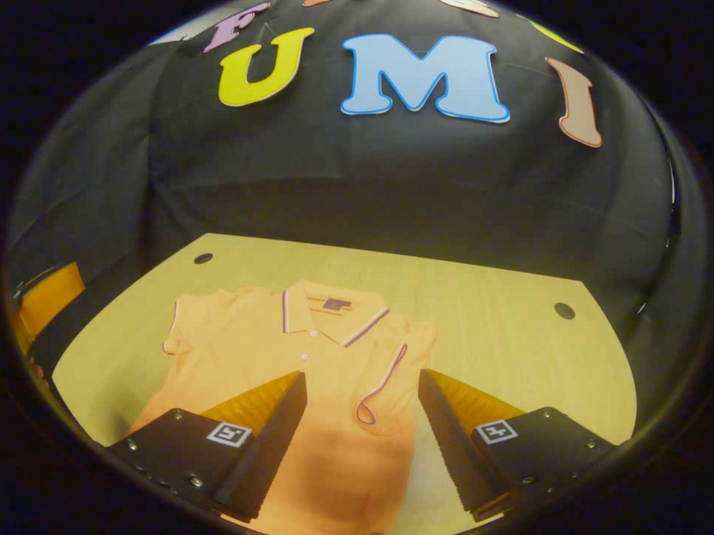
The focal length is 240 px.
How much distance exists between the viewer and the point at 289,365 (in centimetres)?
26.8

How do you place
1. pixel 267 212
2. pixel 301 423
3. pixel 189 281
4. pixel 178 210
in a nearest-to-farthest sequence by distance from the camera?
pixel 301 423
pixel 189 281
pixel 267 212
pixel 178 210

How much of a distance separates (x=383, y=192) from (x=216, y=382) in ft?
1.600

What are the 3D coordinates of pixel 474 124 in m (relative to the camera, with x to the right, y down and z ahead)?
(0.231, -0.327, 0.348)

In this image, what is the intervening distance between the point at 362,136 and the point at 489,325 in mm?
473

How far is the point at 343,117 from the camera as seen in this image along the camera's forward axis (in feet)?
1.356

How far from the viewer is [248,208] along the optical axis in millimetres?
583

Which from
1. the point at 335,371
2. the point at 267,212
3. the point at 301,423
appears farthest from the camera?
the point at 267,212

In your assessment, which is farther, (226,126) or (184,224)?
(184,224)

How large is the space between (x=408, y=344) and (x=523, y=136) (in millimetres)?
503

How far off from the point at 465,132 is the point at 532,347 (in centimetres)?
45.9

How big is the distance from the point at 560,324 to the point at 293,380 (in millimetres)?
450

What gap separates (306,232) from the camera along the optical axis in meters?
0.580

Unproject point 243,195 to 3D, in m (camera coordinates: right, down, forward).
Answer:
(-0.308, -0.223, 0.566)

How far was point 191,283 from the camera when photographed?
42.0cm

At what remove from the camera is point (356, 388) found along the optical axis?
0.789 feet

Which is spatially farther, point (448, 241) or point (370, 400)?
point (448, 241)

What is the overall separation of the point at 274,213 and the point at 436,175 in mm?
403

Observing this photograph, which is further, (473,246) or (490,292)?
(473,246)

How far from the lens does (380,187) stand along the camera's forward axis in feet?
1.563

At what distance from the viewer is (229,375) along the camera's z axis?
242mm

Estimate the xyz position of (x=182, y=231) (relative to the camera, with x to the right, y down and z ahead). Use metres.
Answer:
(-0.653, -0.158, 0.702)

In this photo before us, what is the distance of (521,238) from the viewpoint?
44.2cm
